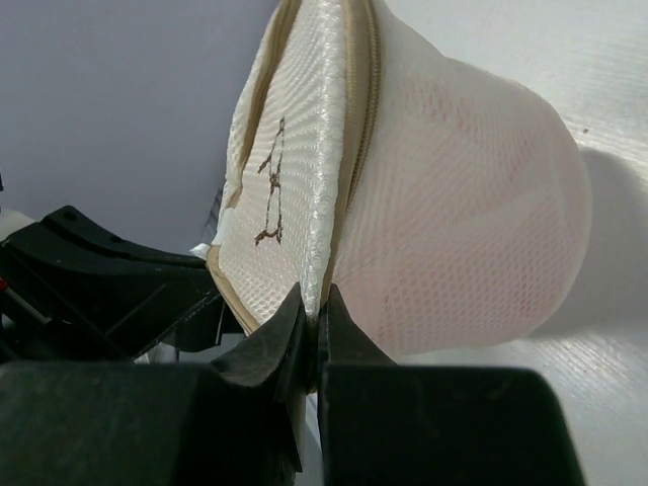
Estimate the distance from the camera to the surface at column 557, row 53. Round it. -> 29 centimeters
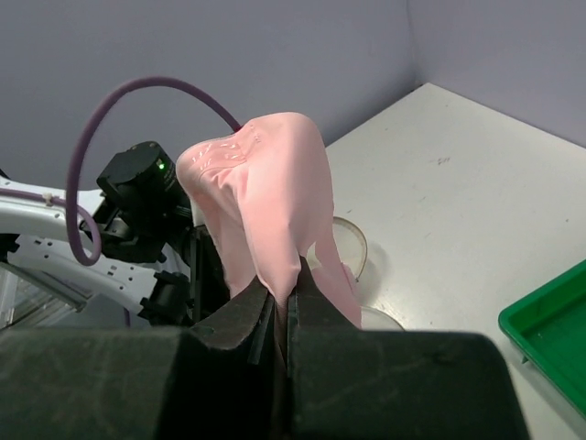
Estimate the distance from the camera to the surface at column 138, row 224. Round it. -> 34 centimeters
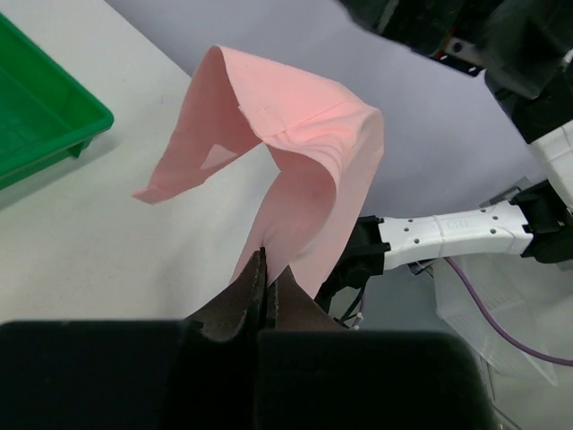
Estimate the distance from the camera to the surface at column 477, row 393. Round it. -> 3 centimeters
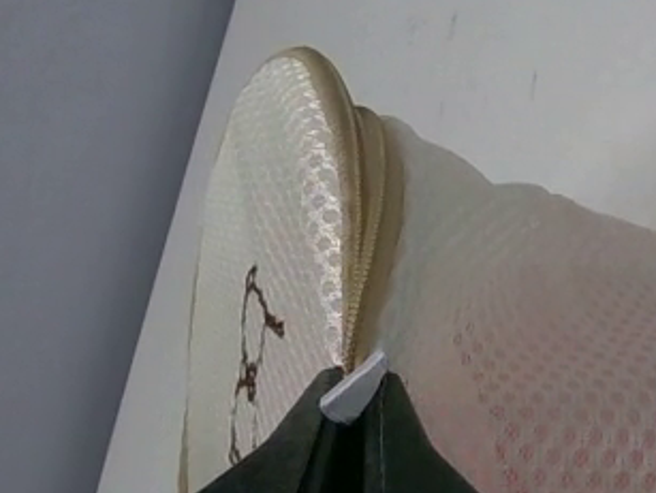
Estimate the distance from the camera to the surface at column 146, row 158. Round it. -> 74 centimeters
